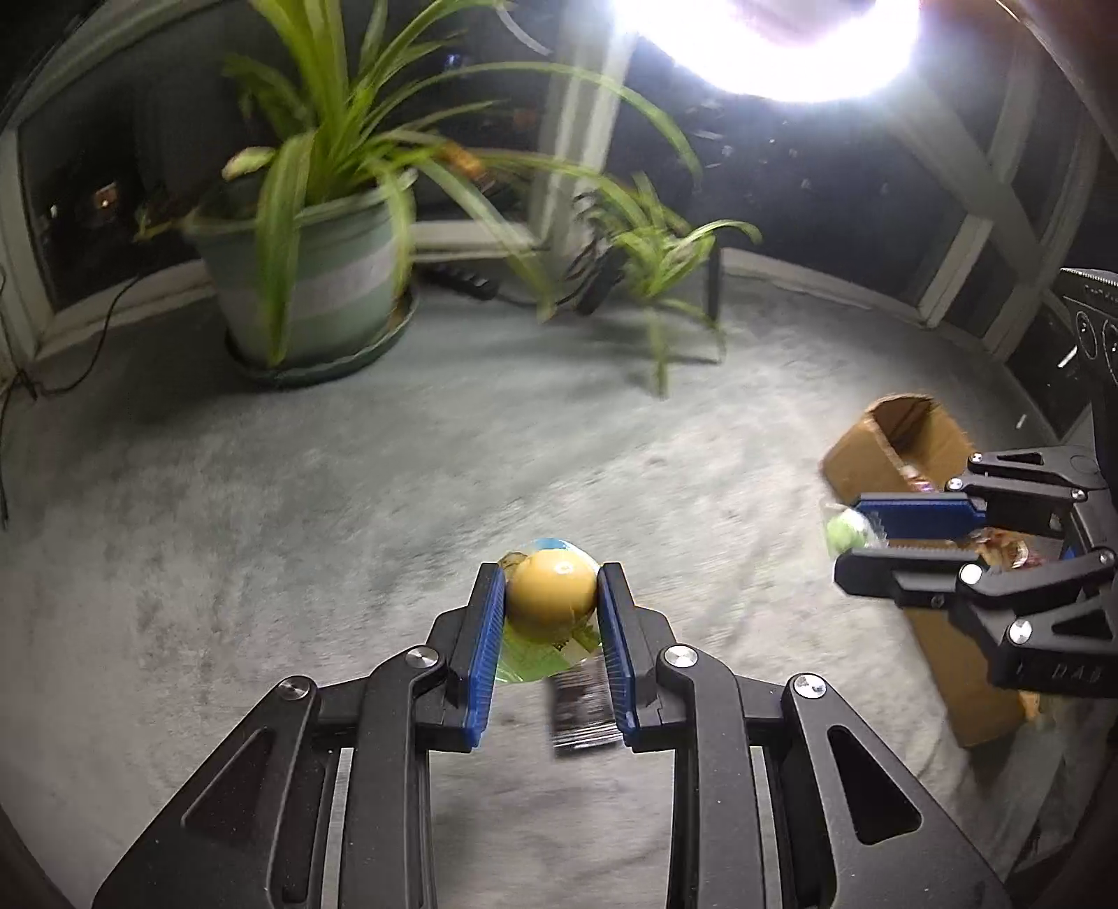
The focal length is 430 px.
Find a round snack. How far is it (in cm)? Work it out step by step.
Pixel: (549, 598)
Opposite edges: (518, 631), (580, 558)
Size in pixels = sqrt((580 - 518)**2 + (631 - 558)**2) = 96 px
True size ~ 2.8 cm
Distance = focal length * true size / size in pixels = 430 * 2.8 / 96 = 12.5 cm
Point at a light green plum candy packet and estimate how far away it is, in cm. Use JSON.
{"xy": [525, 661], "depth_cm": 12.0}
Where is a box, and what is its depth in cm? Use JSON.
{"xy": [914, 431], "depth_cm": 30.1}
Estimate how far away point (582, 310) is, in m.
0.34
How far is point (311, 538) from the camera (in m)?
0.18
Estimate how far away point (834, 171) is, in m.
0.40
